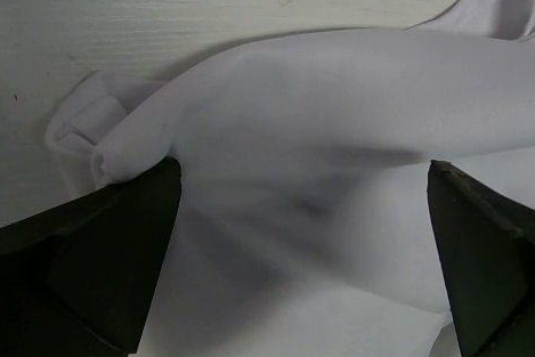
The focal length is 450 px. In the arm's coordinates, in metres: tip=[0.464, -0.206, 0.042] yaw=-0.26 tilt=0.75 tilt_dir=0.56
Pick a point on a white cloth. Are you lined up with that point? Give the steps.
White cloth: pixel (300, 283)
Where the gripper would land if it went straight down: (279, 153)
Offset right in the image ≈ 0.010 m
Offset up in the image ≈ -0.067 m
Image right, in the arm's axes = (cos(yaw), sin(yaw)) = (cos(-0.26), sin(-0.26)) = (0.966, -0.257)
Image up, in the arm's axes = (-sin(yaw), cos(yaw)) = (0.257, 0.966)
Move = offset right × image right + offset up × image up = 0.010 × (0.966, -0.257) + (-0.067) × (0.257, 0.966) = (-0.008, -0.067) m
New position = tip + move = (0.464, -0.206) + (-0.008, -0.067) = (0.456, -0.273) m
Length of the move = √((-0.008)² + (-0.067)²) = 0.067 m
Lined up (within 0.02 m)? 0.067 ≥ 0.02, so no
